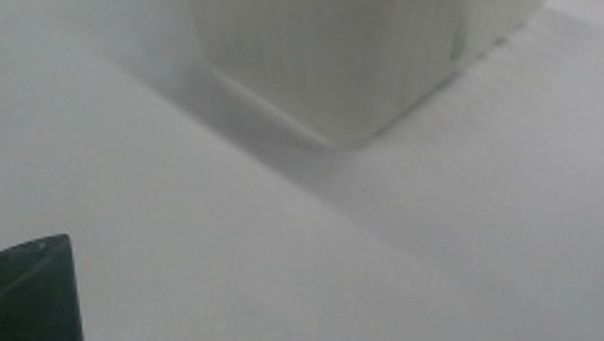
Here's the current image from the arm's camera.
estimated depth of the surface at (60, 172) (cm) ... 28.2
the bin at (366, 36) camera distance (cm) ... 23.2
depth to the surface at (364, 123) (cm) ... 27.9
the bin at (366, 36) → the surface at (60, 172) length (cm) ... 17.1
the surface at (88, 220) depth estimate (cm) ... 26.1
measured depth of the surface at (582, 299) (cm) ... 23.0
range to the surface at (334, 85) (cm) ... 25.9
